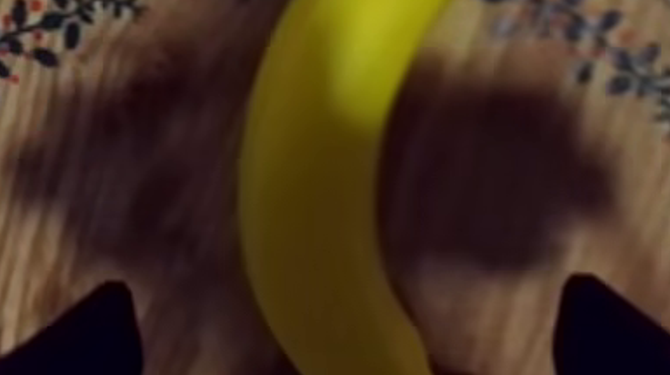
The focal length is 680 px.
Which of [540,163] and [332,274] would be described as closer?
[332,274]

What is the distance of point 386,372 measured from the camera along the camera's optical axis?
0.17 metres

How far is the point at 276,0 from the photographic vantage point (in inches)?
6.46

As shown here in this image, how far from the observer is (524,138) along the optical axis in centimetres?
17.1

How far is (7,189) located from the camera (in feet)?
0.61

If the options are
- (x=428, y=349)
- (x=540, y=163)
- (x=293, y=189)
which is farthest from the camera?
(x=428, y=349)

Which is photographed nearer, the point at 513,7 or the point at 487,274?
the point at 513,7

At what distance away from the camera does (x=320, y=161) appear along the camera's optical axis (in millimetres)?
141

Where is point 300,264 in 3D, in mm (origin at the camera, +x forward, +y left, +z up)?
(150, 8, -17)

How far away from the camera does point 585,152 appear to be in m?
0.17

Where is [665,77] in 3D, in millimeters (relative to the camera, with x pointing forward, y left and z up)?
(158, -85, 28)

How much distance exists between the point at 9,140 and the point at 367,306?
0.368ft

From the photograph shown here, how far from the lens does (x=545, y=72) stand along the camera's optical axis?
6.43 inches

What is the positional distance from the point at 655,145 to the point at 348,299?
9.0 centimetres

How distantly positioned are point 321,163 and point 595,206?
81mm

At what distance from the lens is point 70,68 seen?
0.17 metres

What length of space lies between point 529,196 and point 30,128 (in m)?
0.14
